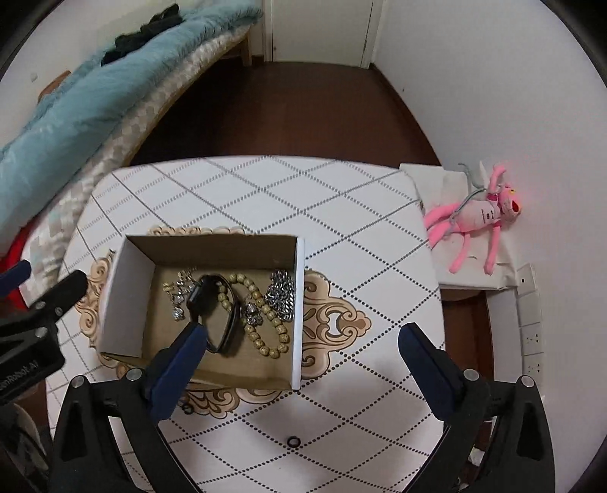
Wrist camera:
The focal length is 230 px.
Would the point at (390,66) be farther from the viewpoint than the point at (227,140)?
Yes.
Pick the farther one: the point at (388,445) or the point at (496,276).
The point at (496,276) is farther.
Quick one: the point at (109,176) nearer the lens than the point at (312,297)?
No.
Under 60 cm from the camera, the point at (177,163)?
Yes.
